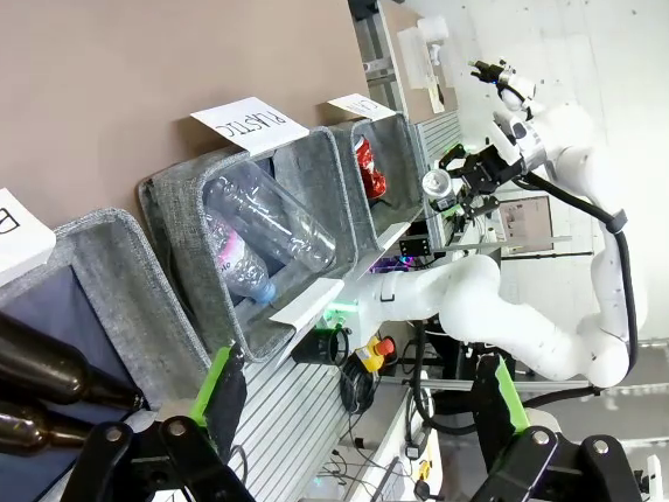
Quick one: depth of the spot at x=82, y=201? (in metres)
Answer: 0.365
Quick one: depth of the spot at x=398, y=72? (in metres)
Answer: 1.773
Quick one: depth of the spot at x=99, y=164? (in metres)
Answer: 0.383
